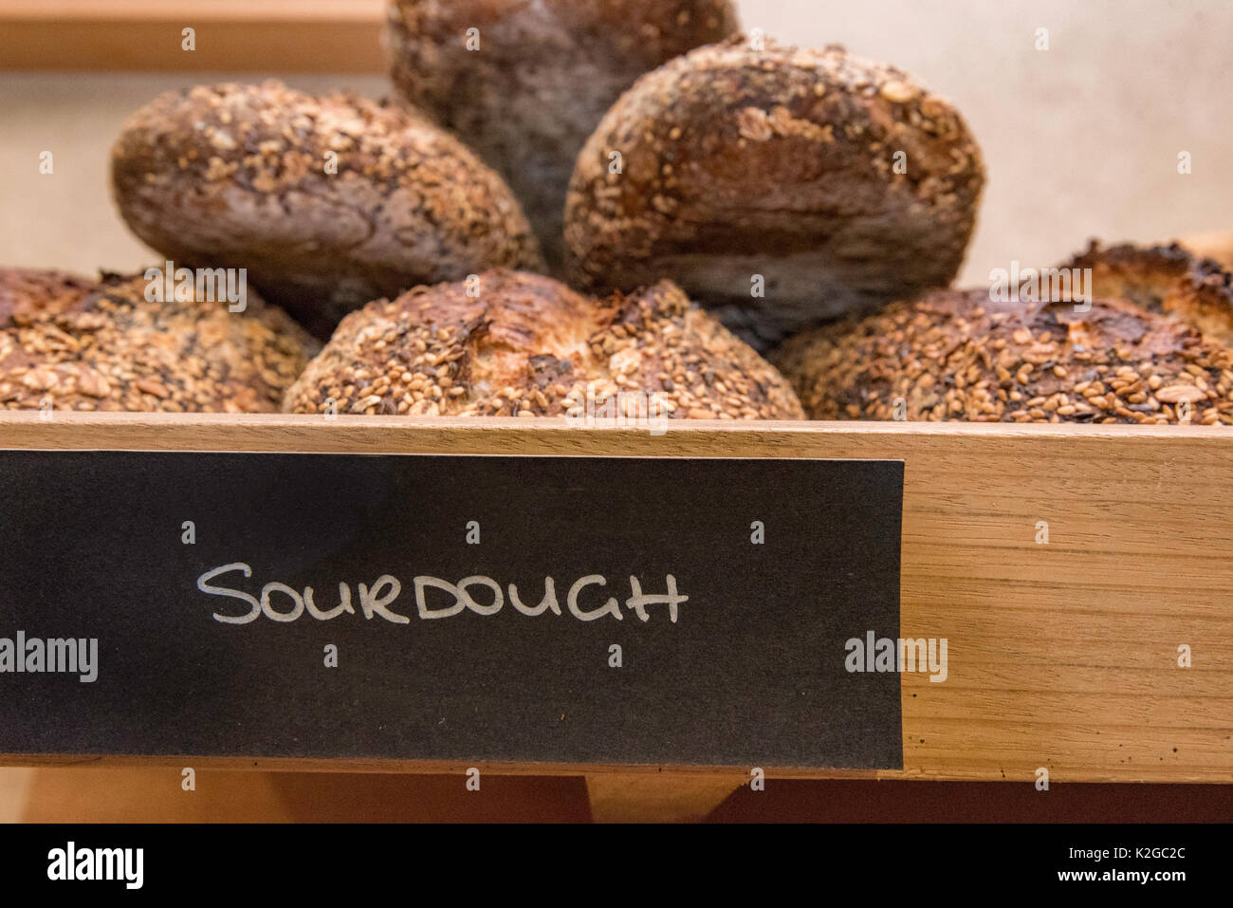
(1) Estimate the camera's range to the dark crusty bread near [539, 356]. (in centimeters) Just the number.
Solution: 40.8
